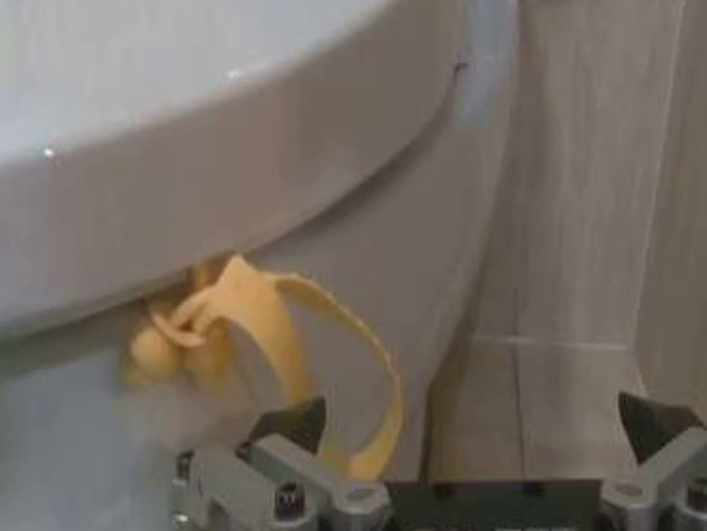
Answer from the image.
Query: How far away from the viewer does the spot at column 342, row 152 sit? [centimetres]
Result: Depth: 23.0 centimetres.
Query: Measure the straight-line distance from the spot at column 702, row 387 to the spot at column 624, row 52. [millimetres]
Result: 320 millimetres or so.
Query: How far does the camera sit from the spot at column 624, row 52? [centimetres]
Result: Roughly 69.9 centimetres from the viewpoint.
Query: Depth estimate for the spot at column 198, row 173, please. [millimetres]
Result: Somewhere near 190 millimetres.
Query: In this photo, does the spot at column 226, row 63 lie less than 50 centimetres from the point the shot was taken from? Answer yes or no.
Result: Yes.
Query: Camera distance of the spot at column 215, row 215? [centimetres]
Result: Its depth is about 19.6 centimetres.
